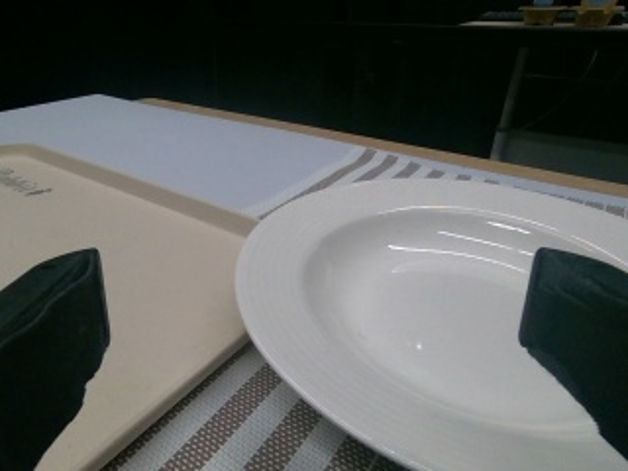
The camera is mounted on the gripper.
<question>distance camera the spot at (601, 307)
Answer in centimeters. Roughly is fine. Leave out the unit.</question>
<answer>8</answer>
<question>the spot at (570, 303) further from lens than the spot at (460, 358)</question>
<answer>No.</answer>
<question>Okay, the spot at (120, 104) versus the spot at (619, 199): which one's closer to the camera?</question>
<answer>spot at (619, 199)</answer>
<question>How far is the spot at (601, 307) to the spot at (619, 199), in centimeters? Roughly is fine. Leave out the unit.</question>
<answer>34</answer>
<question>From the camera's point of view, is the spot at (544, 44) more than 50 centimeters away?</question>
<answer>Yes.</answer>
